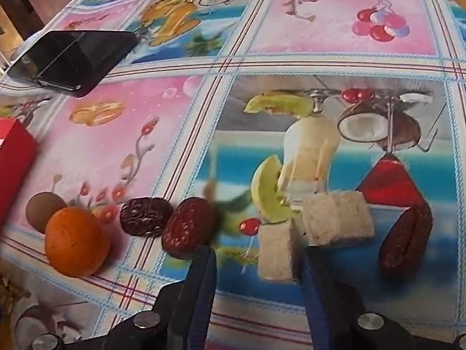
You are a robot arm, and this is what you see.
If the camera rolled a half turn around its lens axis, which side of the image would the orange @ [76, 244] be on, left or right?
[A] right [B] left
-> A
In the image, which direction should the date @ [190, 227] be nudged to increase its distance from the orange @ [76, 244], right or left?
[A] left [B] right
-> B
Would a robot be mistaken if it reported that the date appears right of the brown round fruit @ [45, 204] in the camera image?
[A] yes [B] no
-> B
